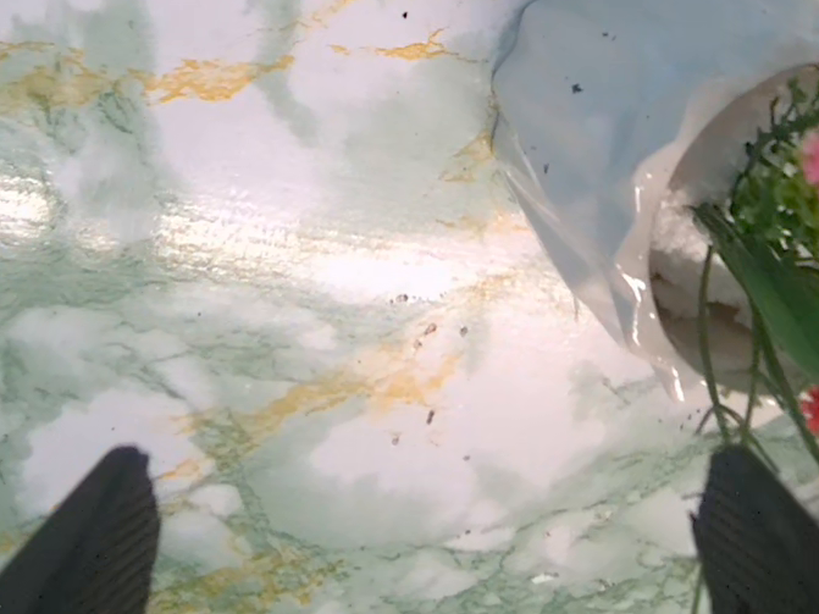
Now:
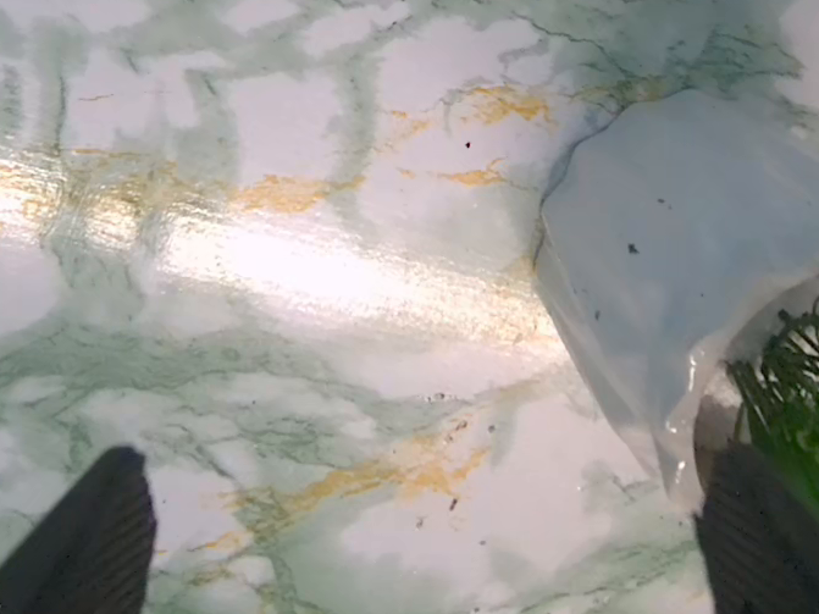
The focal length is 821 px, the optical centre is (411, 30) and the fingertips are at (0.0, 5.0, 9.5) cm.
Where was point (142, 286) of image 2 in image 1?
[62, 191]
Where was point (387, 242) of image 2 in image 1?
[326, 128]
